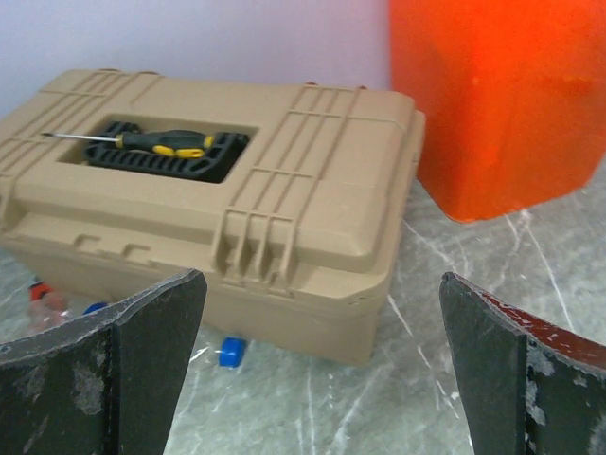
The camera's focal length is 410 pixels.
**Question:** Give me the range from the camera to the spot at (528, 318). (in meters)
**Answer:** 0.096 m

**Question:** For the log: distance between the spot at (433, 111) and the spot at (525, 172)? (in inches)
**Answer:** 5.5 in

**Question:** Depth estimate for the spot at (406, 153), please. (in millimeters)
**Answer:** 366 mm

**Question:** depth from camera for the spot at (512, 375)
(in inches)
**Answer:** 3.3 in

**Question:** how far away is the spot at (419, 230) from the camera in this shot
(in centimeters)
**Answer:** 55.0 cm

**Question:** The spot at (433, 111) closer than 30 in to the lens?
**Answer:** yes

